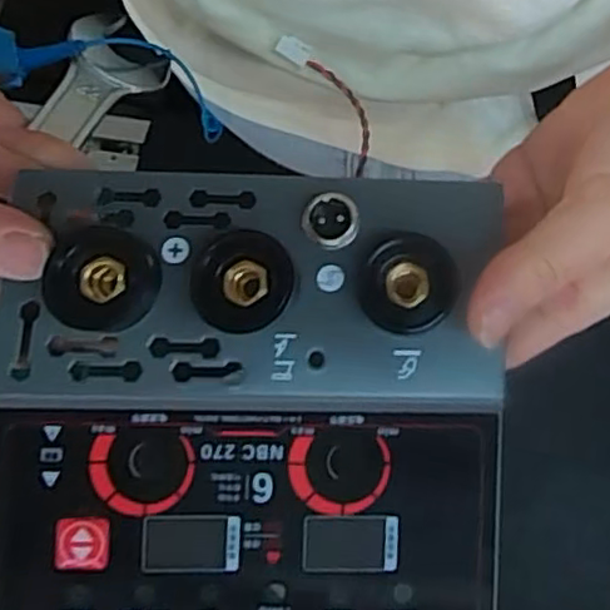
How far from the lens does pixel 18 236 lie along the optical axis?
23.6 centimetres

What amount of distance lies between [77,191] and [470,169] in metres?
0.160

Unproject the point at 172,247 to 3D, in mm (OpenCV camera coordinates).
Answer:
(-40, -20, 243)

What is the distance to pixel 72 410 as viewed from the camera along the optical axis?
0.248 meters

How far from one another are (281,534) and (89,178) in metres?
0.127

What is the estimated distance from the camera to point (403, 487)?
0.244 metres

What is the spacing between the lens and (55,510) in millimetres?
254

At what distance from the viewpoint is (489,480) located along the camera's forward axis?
0.241 meters

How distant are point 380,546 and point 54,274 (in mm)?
129

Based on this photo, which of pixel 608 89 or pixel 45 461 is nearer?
pixel 608 89

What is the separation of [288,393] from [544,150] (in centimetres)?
12.0

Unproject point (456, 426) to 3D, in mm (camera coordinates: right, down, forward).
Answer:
(49, 36, 238)

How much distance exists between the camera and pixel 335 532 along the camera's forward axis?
0.248 metres

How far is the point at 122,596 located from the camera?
0.840ft

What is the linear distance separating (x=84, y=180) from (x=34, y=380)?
0.062m

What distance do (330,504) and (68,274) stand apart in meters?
0.106

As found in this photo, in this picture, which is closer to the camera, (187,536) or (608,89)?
(608,89)

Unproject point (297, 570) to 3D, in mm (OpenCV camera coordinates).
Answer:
(0, 78, 251)

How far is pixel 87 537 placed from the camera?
10.01 inches

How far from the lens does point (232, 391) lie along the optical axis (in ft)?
0.787
